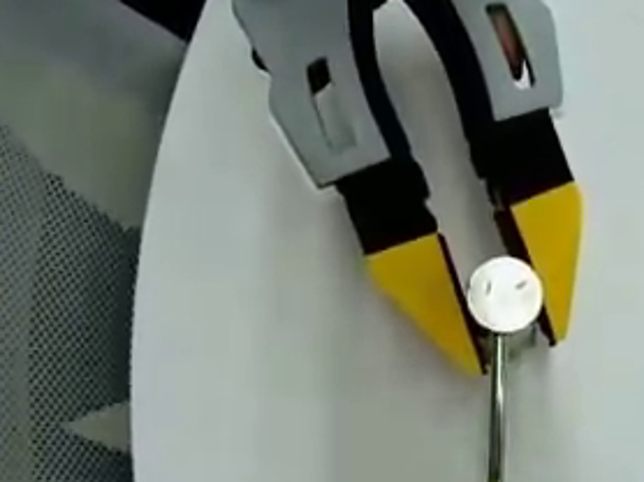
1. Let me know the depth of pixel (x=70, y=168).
32.2 centimeters.
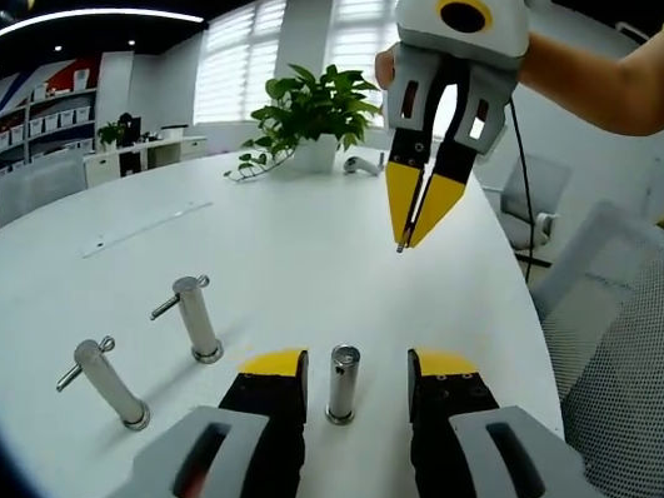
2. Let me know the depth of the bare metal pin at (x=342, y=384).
12.1 centimeters.
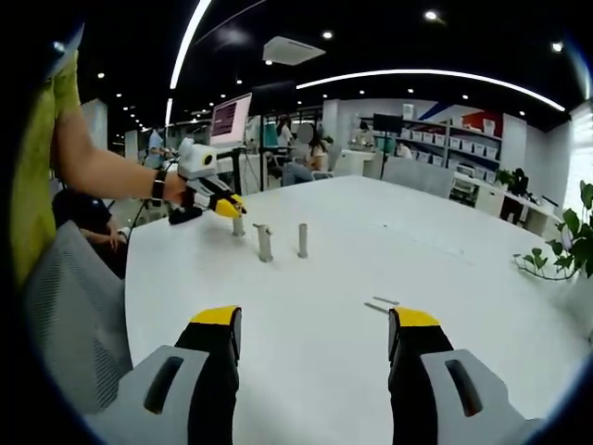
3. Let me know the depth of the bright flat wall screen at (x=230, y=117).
76.2 centimeters.
